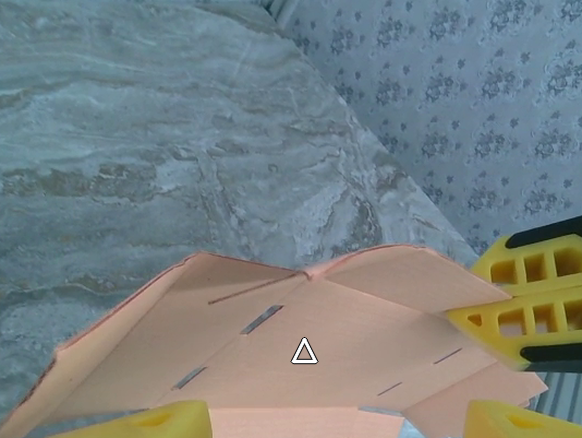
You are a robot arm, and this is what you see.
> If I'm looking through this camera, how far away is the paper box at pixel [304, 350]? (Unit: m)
0.177 m
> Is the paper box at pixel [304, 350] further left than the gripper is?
yes
